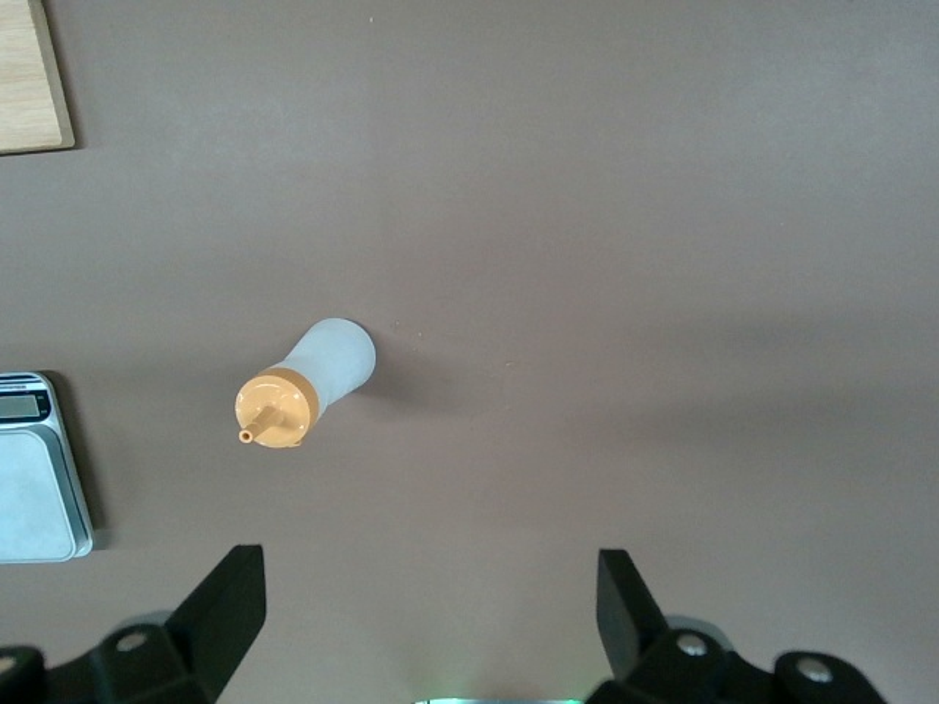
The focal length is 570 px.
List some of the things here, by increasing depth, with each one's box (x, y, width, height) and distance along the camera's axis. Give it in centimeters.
squeeze bottle: [235, 318, 141, 129]; 38.3 cm
digital kitchen scale: [0, 373, 92, 190]; 56.7 cm

